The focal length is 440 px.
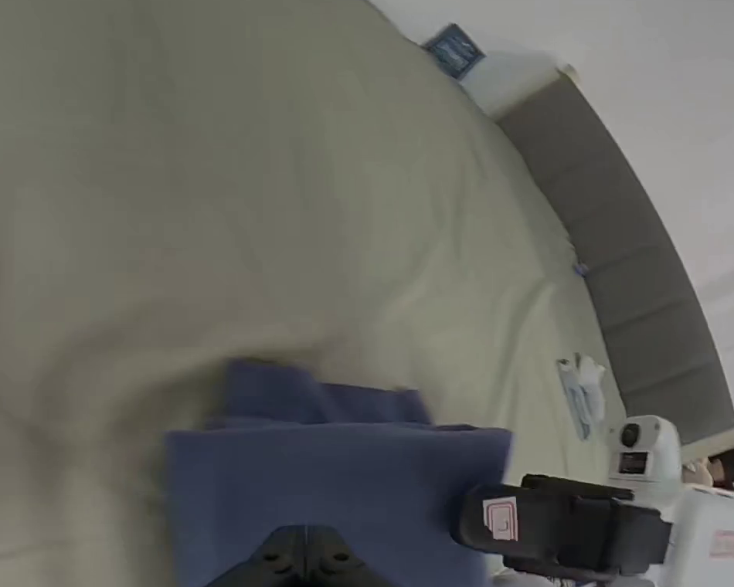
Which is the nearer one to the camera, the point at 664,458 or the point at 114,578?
the point at 114,578

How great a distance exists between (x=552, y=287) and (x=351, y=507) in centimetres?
76.4

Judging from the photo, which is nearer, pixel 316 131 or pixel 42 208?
pixel 42 208

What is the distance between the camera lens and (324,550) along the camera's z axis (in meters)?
0.084

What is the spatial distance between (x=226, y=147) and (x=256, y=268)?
8.9cm

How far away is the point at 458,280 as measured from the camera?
46.7cm

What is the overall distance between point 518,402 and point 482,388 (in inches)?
3.55

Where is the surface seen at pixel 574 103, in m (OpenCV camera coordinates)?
(0.646, -0.597, 1.199)

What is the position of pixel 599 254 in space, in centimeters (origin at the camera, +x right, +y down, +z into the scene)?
(61.6, -11.6, 106.6)

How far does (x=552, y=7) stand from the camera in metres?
1.091

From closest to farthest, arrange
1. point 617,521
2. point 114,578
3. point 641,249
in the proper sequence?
point 114,578 → point 617,521 → point 641,249

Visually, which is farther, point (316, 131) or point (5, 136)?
point (316, 131)

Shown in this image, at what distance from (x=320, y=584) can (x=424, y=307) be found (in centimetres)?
31.3

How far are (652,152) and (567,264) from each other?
4.280 ft

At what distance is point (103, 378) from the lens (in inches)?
5.67

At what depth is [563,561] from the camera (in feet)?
0.553

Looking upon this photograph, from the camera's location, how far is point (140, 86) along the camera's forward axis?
0.747ft

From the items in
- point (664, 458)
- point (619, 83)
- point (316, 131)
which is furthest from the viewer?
point (619, 83)

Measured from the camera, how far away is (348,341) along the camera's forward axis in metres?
0.274

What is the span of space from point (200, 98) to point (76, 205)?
0.138 metres

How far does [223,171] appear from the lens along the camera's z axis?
0.828 feet

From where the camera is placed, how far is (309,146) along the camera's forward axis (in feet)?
1.133

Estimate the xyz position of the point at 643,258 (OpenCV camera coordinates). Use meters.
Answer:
(0.707, -0.108, 0.991)
